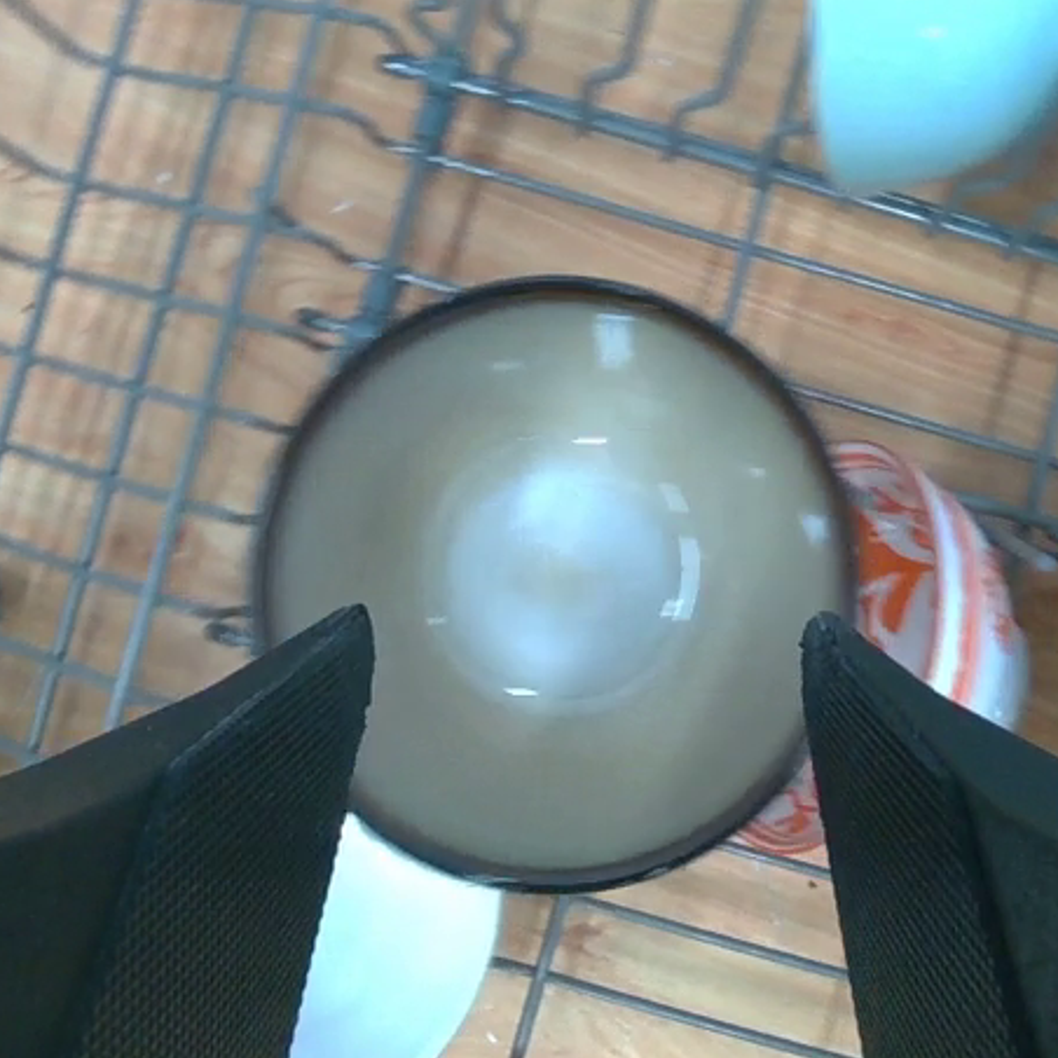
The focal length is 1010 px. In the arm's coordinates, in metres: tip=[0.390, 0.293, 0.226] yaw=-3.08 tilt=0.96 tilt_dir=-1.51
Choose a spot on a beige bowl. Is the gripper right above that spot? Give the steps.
Beige bowl: at (555, 488)
Going straight down, the gripper lands at: (595, 624)
Gap right in the image ≈ -0.008 m
Gap up in the image ≈ 0.027 m
Image right, in the arm's axes = (cos(yaw), sin(yaw)) = (cos(-3.08), sin(-3.08)) = (-0.998, -0.062)
Image up, in the arm's axes = (-sin(yaw), cos(yaw)) = (0.062, -0.998)
Move = gap right · image right + gap up · image up = -0.008 · (-0.998, -0.062) + 0.027 · (0.062, -0.998) = (0.010, -0.026) m
New position = tip + move = (0.390, 0.293) + (0.010, -0.026) = (0.400, 0.267) m
Length of the move = √(0.010² + (-0.026)²) = 0.028 m
Lined up (within 0.02 m)? 0.028 ≥ 0.02, so no
